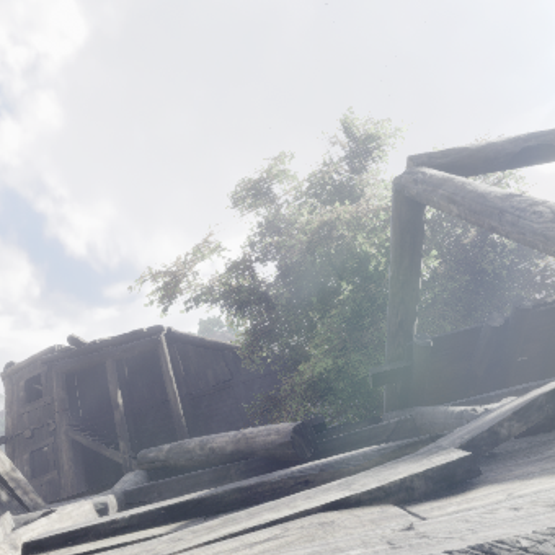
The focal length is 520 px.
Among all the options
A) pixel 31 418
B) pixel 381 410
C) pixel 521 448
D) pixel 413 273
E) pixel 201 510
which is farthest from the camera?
pixel 31 418

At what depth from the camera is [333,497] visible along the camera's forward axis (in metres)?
2.76

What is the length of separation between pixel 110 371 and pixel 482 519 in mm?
21941

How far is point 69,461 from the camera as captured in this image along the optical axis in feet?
68.9

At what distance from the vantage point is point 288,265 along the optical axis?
12.5m

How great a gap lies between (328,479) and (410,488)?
4.21ft

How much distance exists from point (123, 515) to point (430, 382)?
7100 mm

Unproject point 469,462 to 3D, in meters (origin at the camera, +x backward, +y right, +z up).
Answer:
(-2.76, 0.88, -0.84)

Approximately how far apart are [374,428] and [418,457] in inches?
199

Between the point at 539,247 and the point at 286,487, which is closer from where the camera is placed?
the point at 286,487

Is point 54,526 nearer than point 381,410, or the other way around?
point 54,526

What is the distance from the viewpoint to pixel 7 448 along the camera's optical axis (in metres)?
21.2

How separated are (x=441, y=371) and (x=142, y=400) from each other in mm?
17159

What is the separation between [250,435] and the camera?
7.94 metres

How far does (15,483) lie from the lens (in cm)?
733

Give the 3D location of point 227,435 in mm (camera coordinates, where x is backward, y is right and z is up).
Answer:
(-8452, -817, -2327)

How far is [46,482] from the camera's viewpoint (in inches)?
820

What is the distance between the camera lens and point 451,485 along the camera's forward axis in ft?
8.97

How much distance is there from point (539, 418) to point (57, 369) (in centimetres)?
2171

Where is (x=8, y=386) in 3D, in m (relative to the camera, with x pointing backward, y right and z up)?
(-21.99, -11.38, -4.45)

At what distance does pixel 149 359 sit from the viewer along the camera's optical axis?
80.5ft

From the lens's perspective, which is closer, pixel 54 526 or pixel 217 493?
pixel 217 493

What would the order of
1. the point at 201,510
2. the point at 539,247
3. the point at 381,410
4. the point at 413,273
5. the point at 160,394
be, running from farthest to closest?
1. the point at 160,394
2. the point at 381,410
3. the point at 413,273
4. the point at 539,247
5. the point at 201,510
